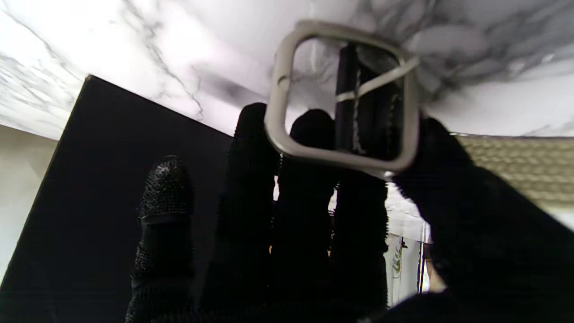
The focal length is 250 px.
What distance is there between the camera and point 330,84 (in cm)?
10.3

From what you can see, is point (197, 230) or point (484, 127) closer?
point (484, 127)

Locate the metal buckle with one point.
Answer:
(287,90)

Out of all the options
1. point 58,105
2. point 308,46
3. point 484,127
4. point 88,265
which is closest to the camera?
point 308,46

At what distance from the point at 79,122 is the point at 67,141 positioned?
12mm

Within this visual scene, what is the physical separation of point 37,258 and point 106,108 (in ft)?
0.277

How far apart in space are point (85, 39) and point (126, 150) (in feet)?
0.206

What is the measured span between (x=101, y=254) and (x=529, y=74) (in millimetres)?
204

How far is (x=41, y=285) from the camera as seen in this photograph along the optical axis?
0.389 ft

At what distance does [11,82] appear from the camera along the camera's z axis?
0.565ft

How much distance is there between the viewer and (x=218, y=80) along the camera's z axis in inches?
4.59

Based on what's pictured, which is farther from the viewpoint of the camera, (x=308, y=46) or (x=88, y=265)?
(x=88, y=265)

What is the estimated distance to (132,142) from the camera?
149mm

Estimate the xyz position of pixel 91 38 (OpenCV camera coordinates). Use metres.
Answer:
(-0.081, -0.054, 0.104)

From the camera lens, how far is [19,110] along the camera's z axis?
24.5 centimetres

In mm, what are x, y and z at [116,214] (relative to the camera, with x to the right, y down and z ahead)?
(-96, 29, 142)

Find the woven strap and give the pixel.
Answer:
(515, 166)

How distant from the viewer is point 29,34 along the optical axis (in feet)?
0.358

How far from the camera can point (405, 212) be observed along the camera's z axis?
1.215ft
